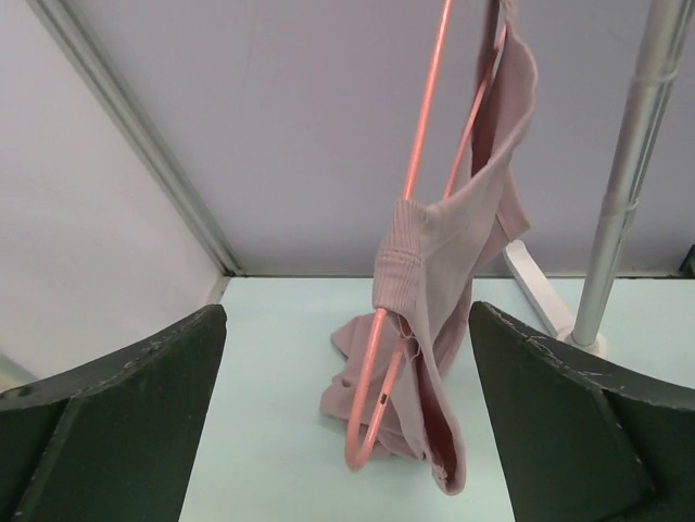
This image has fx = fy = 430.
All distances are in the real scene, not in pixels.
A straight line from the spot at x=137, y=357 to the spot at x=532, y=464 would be 3.8 in long.
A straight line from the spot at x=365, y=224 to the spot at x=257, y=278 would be 8.6 in long.
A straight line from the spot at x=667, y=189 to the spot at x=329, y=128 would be 16.6 in long.
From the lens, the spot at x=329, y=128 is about 21.2 in away.
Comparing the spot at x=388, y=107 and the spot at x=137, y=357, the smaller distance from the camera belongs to the spot at x=137, y=357.
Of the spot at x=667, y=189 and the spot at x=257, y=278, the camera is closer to the spot at x=667, y=189.
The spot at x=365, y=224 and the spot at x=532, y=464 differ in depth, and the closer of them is the spot at x=532, y=464.
